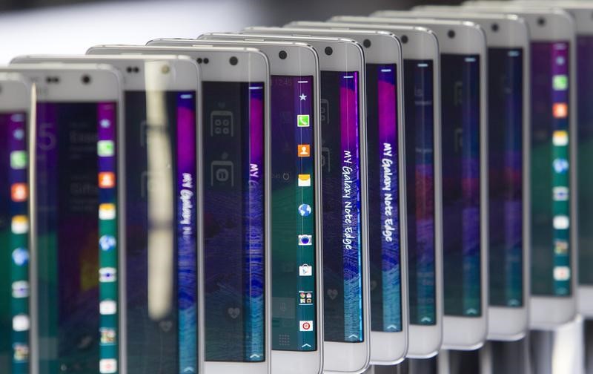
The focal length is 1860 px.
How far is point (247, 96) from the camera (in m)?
0.779
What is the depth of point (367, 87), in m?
0.839
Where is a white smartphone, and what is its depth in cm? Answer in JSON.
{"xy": [418, 181], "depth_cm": 86.9}
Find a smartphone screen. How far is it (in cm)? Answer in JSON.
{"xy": [233, 222], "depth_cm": 78.4}
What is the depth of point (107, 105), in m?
0.728
